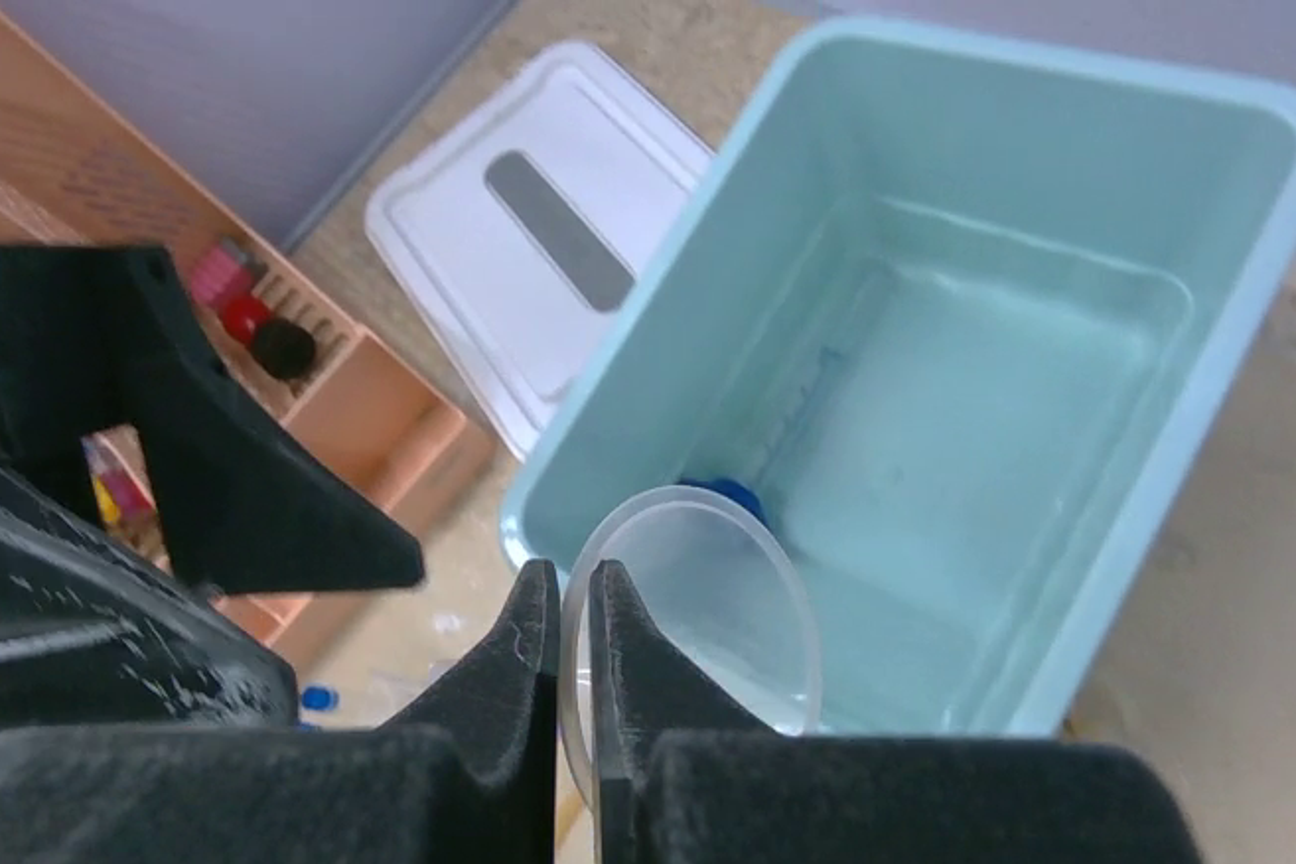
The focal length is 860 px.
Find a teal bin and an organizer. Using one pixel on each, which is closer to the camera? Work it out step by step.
Teal bin: at (934, 334), depth ≈ 46.2 cm
Organizer: at (50, 176), depth ≈ 56.2 cm
Depths: 46.2 < 56.2
Closer: teal bin
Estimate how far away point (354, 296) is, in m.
0.631
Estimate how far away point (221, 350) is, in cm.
63.0
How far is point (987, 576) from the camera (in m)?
0.411
